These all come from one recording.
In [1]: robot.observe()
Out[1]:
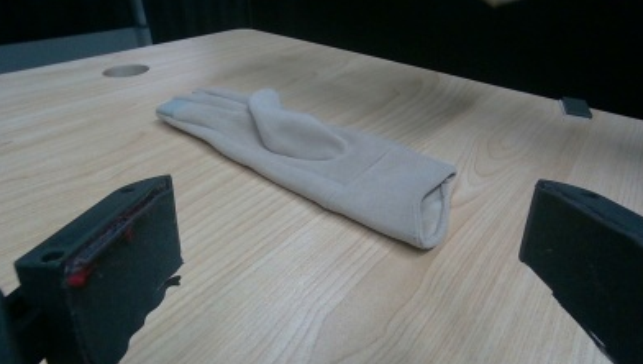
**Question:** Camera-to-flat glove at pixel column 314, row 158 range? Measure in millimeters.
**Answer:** 257 mm

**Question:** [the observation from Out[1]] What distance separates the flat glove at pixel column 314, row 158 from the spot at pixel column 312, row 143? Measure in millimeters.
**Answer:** 15 mm

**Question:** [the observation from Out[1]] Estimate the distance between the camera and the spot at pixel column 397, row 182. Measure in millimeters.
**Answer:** 235 mm

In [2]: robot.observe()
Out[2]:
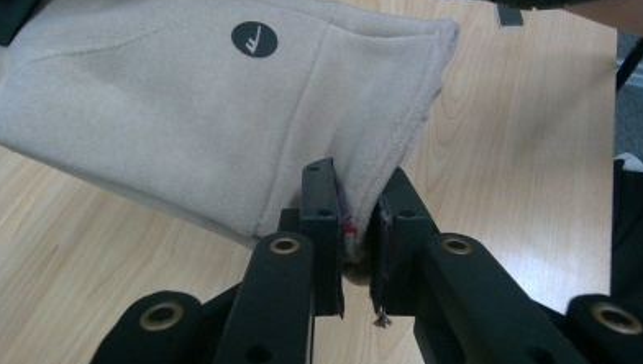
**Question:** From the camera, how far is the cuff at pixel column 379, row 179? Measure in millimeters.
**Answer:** 94 mm

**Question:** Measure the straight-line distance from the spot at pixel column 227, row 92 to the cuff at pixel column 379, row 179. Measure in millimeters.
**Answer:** 90 mm

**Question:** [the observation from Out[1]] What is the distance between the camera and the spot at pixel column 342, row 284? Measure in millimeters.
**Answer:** 165 mm

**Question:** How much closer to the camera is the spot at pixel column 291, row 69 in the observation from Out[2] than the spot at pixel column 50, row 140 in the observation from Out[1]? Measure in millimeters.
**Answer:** 110 mm

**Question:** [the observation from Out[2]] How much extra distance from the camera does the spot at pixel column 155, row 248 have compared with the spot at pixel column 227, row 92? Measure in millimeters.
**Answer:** 138 mm

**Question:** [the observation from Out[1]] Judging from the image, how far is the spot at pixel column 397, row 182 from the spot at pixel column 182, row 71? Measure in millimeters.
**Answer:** 305 mm

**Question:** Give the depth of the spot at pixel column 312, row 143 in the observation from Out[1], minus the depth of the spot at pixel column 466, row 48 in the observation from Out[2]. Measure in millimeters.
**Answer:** -84 mm

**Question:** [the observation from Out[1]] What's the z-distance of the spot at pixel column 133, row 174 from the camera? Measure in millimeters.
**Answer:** 234 mm

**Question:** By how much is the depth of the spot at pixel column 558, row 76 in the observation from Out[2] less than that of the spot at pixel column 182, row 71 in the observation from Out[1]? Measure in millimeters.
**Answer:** 91 mm

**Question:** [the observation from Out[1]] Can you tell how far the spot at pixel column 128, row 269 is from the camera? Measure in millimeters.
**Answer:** 69 mm

